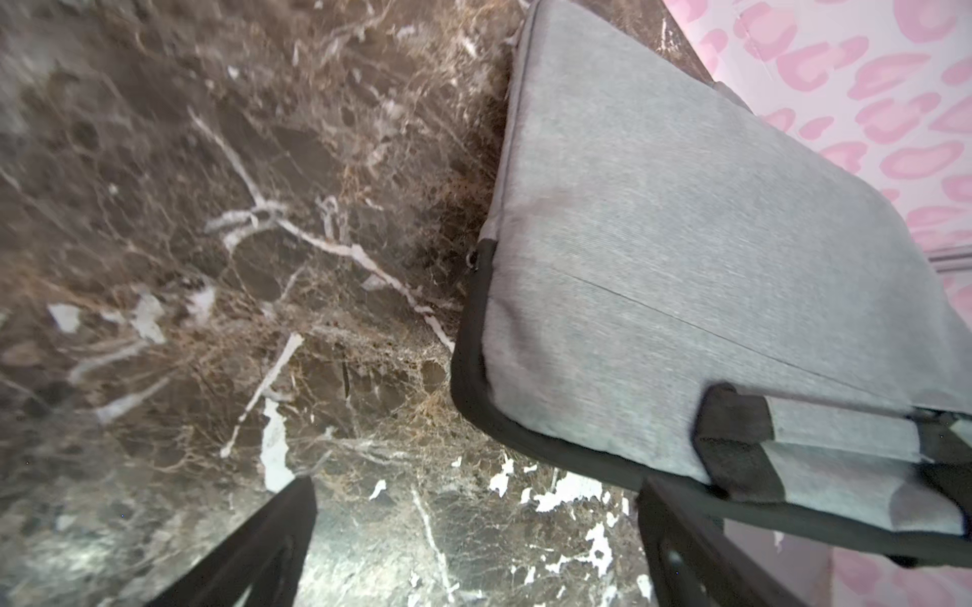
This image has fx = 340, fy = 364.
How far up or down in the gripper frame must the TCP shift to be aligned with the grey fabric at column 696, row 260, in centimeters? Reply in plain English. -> Approximately 2.2 cm up.
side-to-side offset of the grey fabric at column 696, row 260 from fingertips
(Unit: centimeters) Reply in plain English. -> For the grey fabric at column 696, row 260: 12.5 cm right.
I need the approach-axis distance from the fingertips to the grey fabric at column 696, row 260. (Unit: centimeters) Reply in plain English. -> Looks like 11.8 cm.
